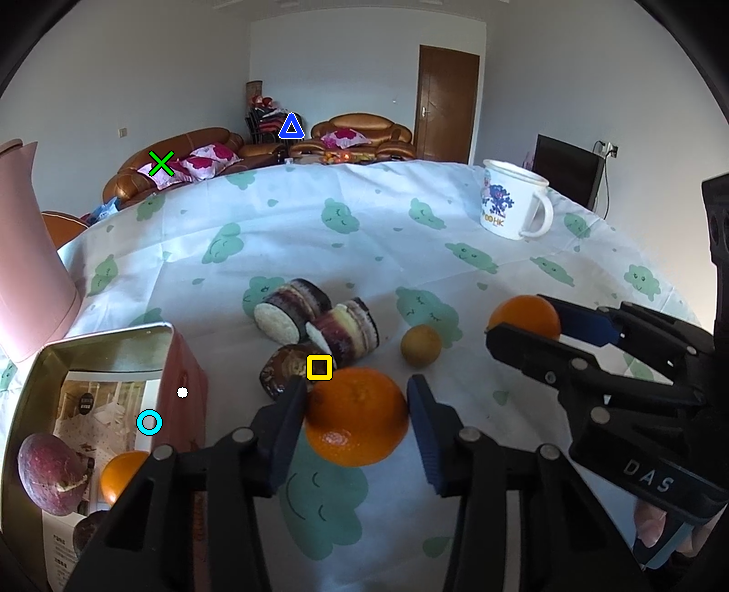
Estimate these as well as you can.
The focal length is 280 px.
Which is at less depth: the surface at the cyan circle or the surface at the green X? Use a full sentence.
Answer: Of the surface at the cyan circle and the surface at the green X, the shallower in depth is the surface at the cyan circle.
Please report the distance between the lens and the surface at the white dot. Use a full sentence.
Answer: The camera depth at the surface at the white dot is 4.7 in.
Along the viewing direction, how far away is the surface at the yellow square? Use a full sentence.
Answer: Judging by eye, the surface at the yellow square is 5.9 in from the camera.
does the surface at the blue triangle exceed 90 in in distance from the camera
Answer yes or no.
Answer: Yes.
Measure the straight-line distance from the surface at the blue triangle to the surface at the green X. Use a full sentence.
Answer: The surface at the blue triangle and the surface at the green X are 86.8 in apart.
